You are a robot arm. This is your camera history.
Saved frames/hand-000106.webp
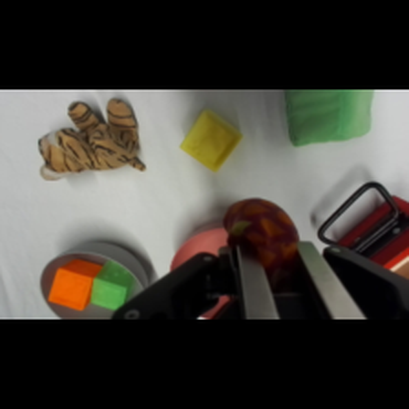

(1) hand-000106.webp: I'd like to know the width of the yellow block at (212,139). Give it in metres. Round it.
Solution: 0.05 meters
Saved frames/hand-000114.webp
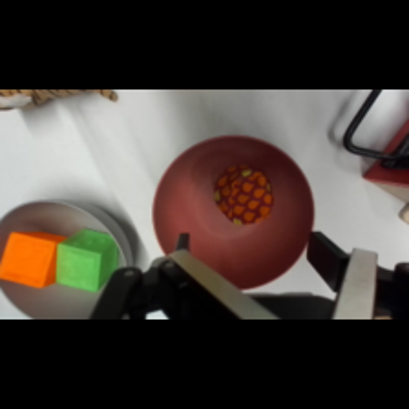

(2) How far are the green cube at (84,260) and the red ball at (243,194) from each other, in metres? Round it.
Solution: 0.21 meters
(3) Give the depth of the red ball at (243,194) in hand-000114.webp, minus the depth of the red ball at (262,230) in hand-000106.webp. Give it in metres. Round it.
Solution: 0.14 meters
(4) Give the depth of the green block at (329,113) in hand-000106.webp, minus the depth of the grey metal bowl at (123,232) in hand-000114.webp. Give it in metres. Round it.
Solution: -0.04 meters
